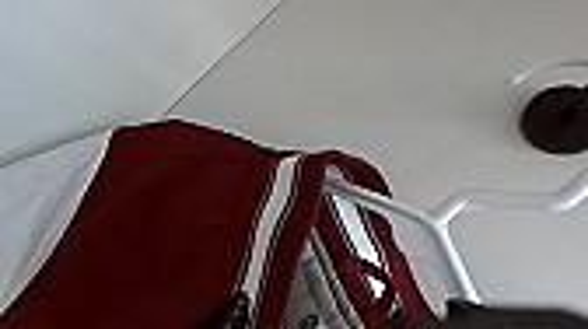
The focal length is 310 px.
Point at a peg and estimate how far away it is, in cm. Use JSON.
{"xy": [554, 117], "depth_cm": 19.7}
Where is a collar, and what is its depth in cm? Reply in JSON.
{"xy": [288, 201], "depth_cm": 17.9}
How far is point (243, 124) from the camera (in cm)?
29.8
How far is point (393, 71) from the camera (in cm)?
25.3
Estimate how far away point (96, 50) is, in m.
0.267
